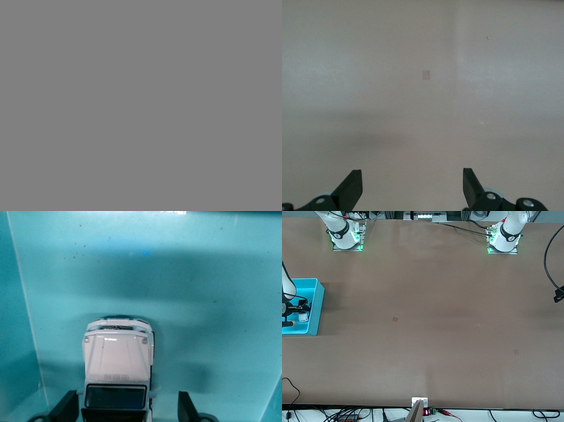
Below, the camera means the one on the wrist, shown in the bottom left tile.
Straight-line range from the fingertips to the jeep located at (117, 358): 56 millimetres.
